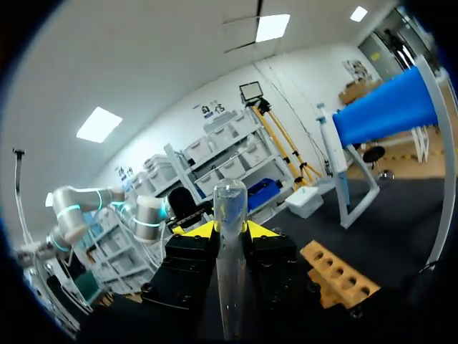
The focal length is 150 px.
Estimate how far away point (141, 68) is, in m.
1.277
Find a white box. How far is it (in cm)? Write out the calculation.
Location: (232, 170)
Edge pixels: (223, 175), (240, 163)
Size in the image = sqrt((240 - 223)^2 + (175 - 163)^2) = 21 px
Real size ≈ 23.9 cm
Distance from the camera = focal length * real size / size in the image = 150 * 23.9 / 21 = 170.7 cm
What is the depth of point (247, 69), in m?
2.415
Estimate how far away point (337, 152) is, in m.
0.241
